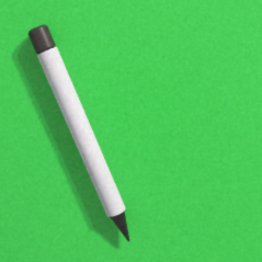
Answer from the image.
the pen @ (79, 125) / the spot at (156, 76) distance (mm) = 40
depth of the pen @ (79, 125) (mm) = 190
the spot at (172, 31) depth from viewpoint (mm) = 188
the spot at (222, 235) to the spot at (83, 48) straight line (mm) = 108
